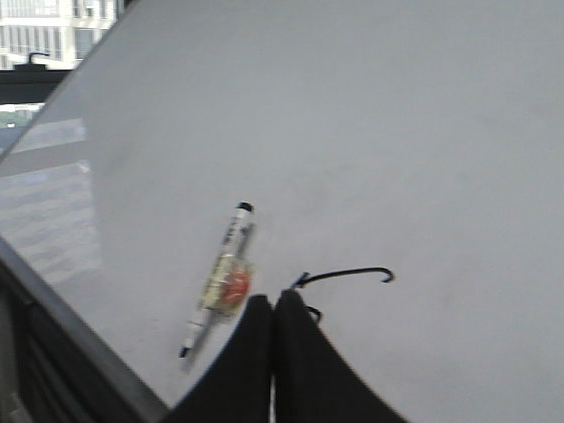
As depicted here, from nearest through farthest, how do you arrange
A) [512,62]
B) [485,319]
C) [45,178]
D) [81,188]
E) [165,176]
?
[485,319] → [512,62] → [165,176] → [81,188] → [45,178]

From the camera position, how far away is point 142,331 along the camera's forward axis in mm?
438

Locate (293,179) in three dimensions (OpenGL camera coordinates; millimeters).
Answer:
(10, 28, -439)

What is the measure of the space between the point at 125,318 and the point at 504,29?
0.409 metres

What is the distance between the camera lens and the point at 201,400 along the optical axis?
0.237 ft

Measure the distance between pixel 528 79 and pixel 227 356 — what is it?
0.354m

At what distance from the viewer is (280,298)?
10.9 centimetres

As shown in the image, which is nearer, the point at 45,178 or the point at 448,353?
the point at 448,353

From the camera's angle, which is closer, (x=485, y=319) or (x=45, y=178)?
(x=485, y=319)

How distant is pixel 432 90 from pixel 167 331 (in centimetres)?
30.0

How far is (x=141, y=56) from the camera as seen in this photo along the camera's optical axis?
2.399ft

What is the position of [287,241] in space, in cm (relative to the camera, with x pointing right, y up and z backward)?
(0.4, -2.5, -40.8)

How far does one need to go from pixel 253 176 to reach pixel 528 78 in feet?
0.794

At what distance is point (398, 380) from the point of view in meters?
0.307

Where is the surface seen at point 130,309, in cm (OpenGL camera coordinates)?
(-14.1, -9.1, -46.2)

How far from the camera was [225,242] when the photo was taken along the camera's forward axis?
41.6cm

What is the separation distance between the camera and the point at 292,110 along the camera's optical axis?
0.487m

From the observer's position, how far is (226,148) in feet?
1.682

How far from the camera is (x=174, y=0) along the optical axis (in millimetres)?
774

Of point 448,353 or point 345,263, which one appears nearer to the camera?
point 448,353

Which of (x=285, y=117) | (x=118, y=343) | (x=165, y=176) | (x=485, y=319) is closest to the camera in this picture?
(x=485, y=319)

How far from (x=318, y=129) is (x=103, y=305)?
269mm
